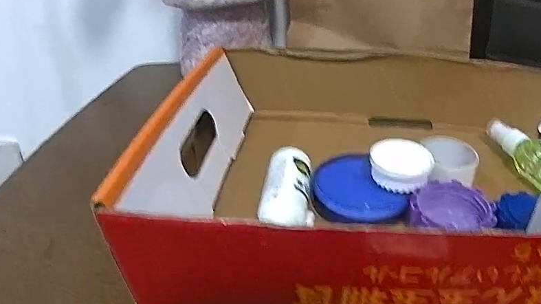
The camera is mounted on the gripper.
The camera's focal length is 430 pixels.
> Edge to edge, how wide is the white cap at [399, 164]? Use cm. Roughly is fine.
About 4 cm.
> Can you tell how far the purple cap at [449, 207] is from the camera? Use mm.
About 247 mm.
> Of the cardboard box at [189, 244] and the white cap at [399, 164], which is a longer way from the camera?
The white cap.
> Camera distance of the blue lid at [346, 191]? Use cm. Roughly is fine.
About 26 cm.
